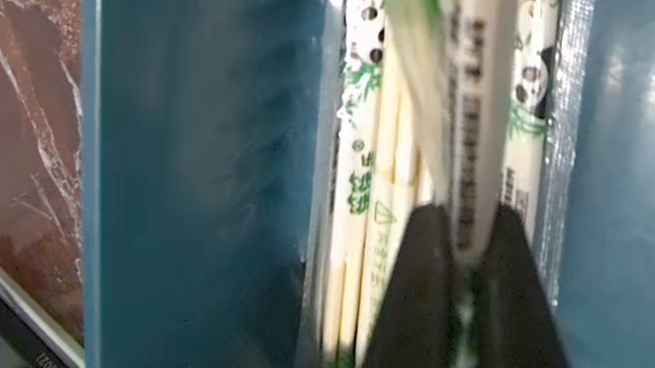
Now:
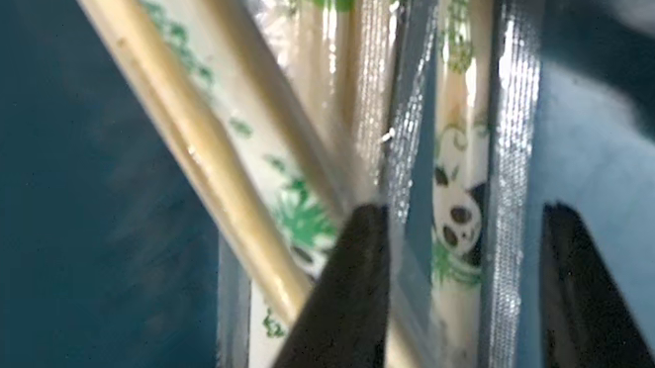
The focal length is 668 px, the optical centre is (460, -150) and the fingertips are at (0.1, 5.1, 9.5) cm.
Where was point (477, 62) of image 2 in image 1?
out of view
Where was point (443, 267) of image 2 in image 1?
[515, 121]
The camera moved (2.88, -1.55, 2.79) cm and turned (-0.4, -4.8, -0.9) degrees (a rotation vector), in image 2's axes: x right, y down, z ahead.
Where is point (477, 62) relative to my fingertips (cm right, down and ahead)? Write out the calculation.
Same point in image 1: out of view, so can't triangulate
Depth by eye ≈ 11.1 cm
Right of the camera ≈ 0.3 cm
Down from the camera ≈ 3.3 cm
From the fingertips = (right, down, depth) − fingertips = (0.3, 3.3, 11.1) − (0.1, 5.1, 9.5) = (0.2, -1.8, 1.6) cm
If I closed now, would that point be between the fingertips? no
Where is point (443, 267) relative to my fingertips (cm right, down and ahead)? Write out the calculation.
Same point in image 1: (515, 121)
Lens distortion: small
With the camera's turn undone = (515, 121) rotated by (0.4, 4.8, 0.9) degrees = (567, 120)
Disparity in y = 120 − 267 = -147 px
Pixels from centre = 120 − (-150) = 270 px
Depth = (focal length × move down − pixels from centre × move ahead) / disparity = (668 × (-1.55) − 270 × 2.79) / (-147) = (-1035.4 − 753.3) / (-147) = -1788.7 / (-147) = 12.2 cm
Right of the camera ≈ -0.3 cm
Down from the camera ≈ 7.1 cm
From the fingertips = (right, down, depth) − fingertips = (-0.3, 7.1, 12.2) − (0.1, 5.1, 9.5) = (-0.4, 2.0, 2.7) cm
If I closed now, would that point be between the fingertips? no
